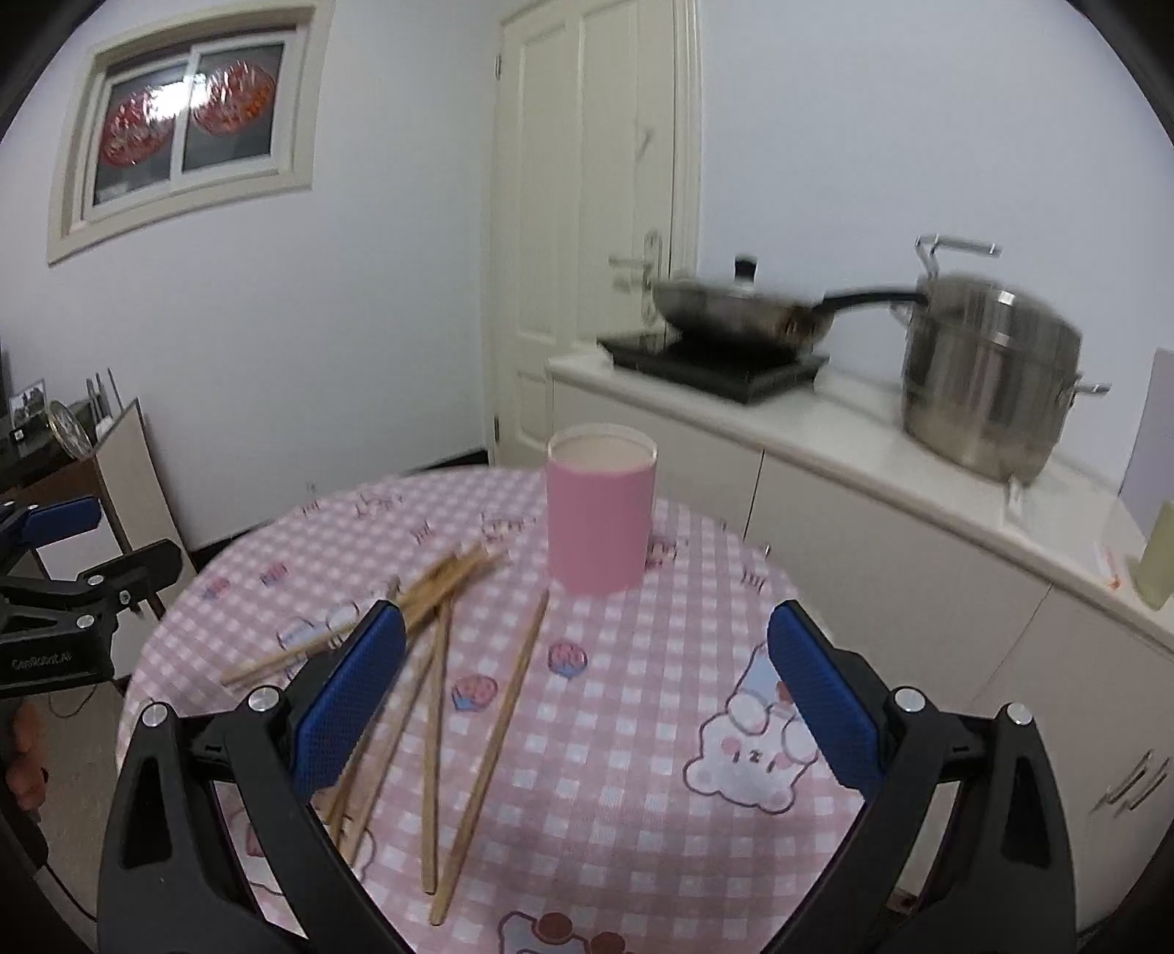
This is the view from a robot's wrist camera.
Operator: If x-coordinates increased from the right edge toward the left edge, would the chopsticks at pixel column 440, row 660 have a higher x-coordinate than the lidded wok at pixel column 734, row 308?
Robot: Yes.
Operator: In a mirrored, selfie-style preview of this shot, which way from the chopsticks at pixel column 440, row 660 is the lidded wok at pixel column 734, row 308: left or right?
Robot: Left.
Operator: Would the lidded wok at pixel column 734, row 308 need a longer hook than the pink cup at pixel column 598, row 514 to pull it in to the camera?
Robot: Yes.
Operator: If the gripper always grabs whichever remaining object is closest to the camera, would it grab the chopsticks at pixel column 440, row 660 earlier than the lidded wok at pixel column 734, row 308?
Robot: Yes.
